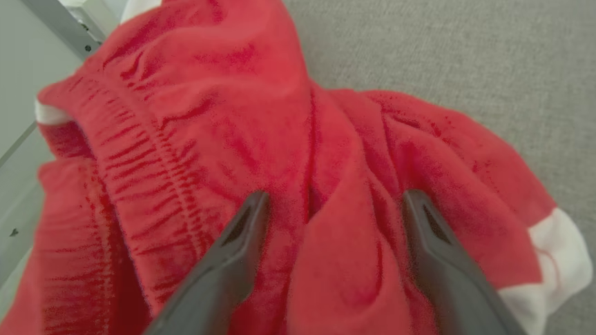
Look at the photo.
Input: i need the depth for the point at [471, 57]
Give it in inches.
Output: Its depth is about 5.4 in.
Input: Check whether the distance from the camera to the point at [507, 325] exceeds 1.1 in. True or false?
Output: True
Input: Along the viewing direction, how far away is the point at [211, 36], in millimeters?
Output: 141 mm from the camera.
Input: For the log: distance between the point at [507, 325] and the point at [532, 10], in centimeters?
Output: About 14.7 cm.
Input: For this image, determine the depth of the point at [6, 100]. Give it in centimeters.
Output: 58.9 cm from the camera.
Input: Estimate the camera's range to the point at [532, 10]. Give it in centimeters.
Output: It's 14.4 cm away.
